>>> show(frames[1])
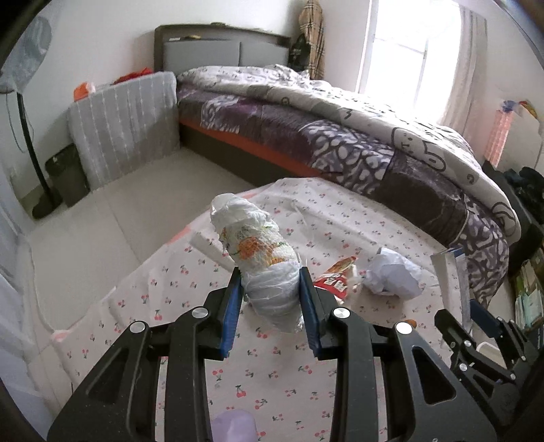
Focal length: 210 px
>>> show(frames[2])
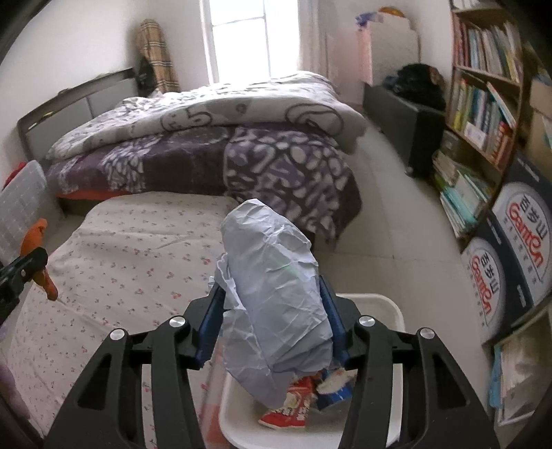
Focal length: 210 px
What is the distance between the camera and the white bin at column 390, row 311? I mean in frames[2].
25.2 centimeters
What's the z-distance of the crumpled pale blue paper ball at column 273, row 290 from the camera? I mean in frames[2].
9.0 centimeters
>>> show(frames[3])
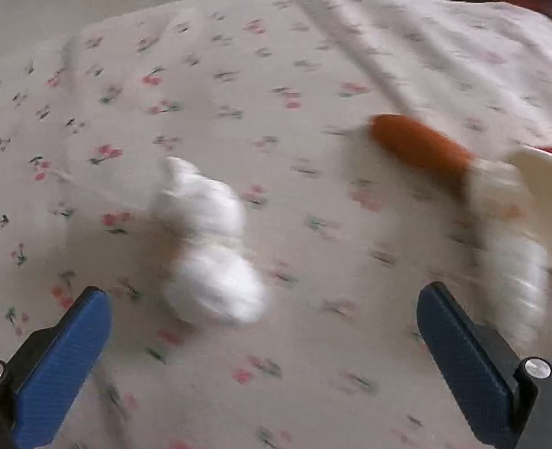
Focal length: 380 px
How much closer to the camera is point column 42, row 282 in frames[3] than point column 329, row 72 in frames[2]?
152.2 centimeters
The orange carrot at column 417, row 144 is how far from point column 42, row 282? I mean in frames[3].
19.9 centimeters
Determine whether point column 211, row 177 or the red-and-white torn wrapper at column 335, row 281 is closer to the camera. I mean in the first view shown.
the red-and-white torn wrapper at column 335, row 281
